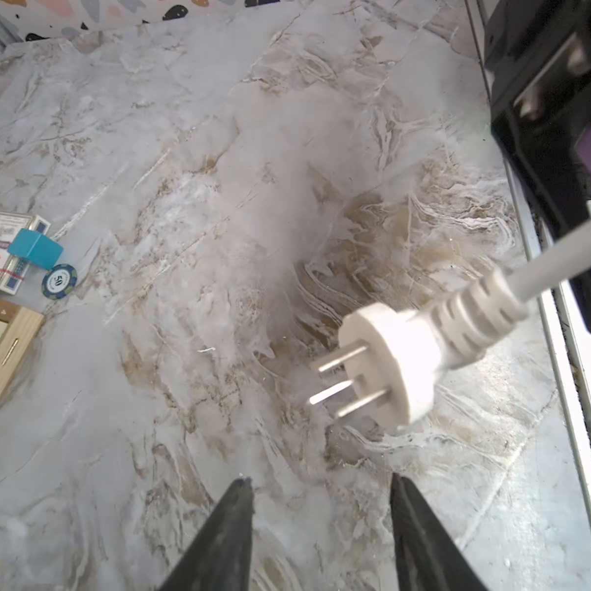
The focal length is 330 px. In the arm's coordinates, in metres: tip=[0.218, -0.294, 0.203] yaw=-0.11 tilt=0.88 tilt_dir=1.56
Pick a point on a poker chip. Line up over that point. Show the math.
Poker chip: pixel (59, 281)
Where the gripper would land: (353, 472)
Error right in the image ≈ -0.315 m
Error up in the image ≈ 0.177 m
Image right, in the arm's axes = (cos(yaw), sin(yaw)) = (cos(-0.11), sin(-0.11)) = (0.994, -0.110)
Image up, in the arm's axes = (-sin(yaw), cos(yaw)) = (0.110, 0.994)
Move = error right × image right + error up × image up = -0.315 × (0.994, -0.110) + 0.177 × (0.110, 0.994) = (-0.294, 0.211) m
Target = tip + move = (0.218, -0.294) + (-0.294, 0.211) = (-0.076, -0.083) m
Length of the move = √((-0.294)² + 0.211²) = 0.362 m
Lined up already (within 0.02 m)? 0.362 ≥ 0.02, so no
